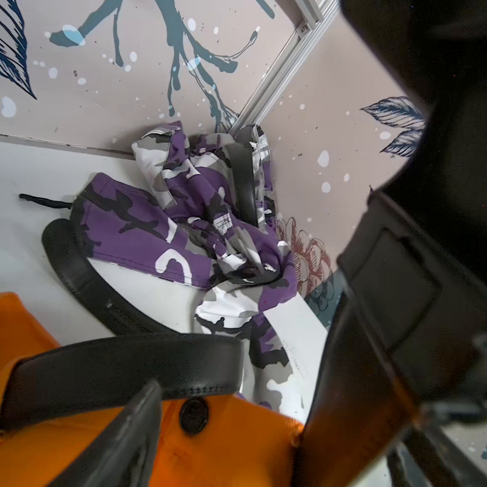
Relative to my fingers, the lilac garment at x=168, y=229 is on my left.
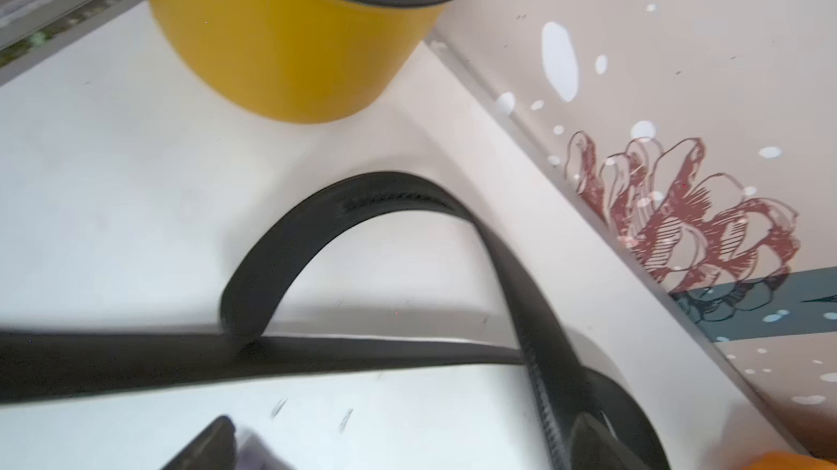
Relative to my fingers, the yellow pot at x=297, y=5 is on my left.
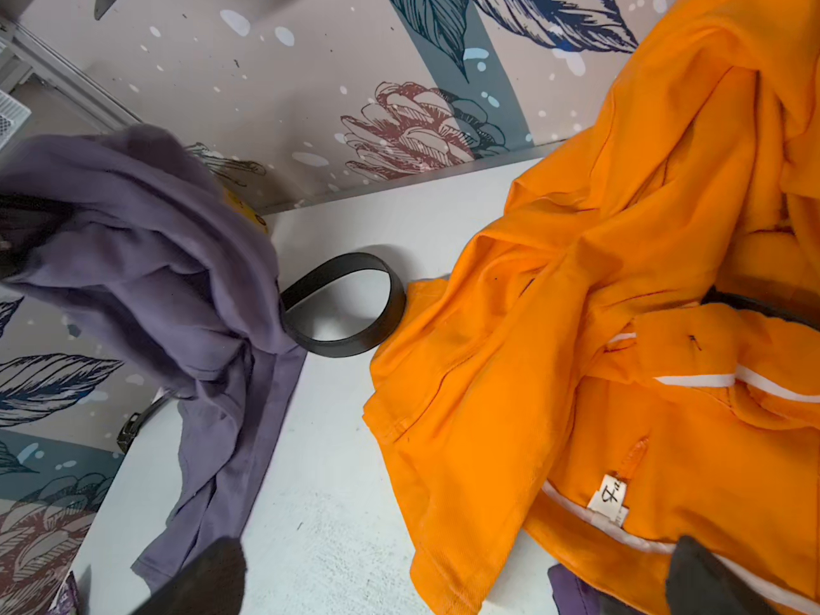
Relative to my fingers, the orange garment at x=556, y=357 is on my right.
